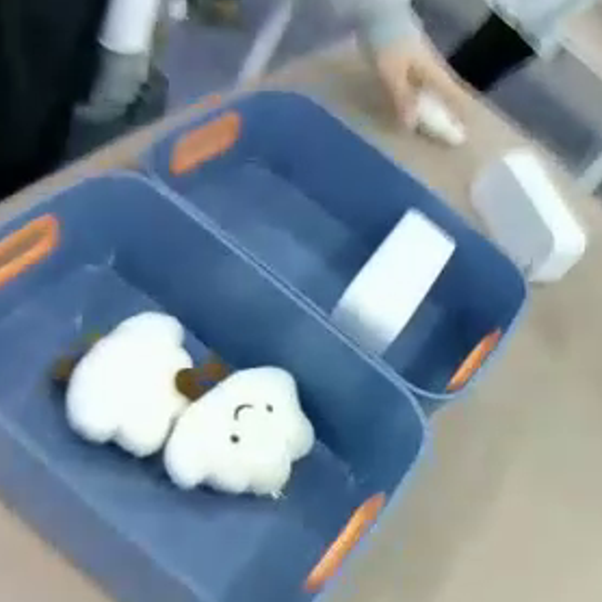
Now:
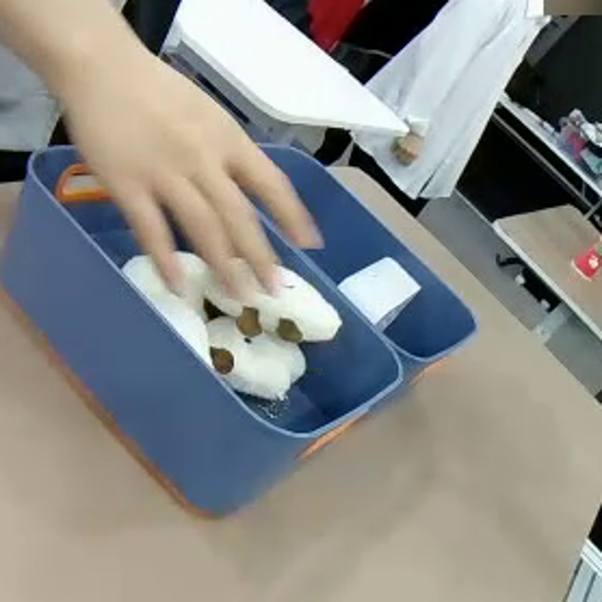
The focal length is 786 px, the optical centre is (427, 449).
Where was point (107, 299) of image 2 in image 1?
[43, 476]
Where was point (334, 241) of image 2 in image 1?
[347, 187]
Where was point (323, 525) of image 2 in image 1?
out of view
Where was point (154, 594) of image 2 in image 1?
out of view
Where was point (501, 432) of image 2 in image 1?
[571, 377]
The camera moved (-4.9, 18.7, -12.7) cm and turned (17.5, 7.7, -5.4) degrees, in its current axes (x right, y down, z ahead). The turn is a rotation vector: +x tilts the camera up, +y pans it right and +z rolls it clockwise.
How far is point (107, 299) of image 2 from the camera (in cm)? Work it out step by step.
Same point in image 1: (43, 476)
Lens distortion: too large to triangulate
Estimated depth ≈ 44.0 cm
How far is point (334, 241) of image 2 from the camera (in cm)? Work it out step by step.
Same point in image 1: (347, 187)
Lens distortion: too large to triangulate
Estimated depth ≈ 80.3 cm
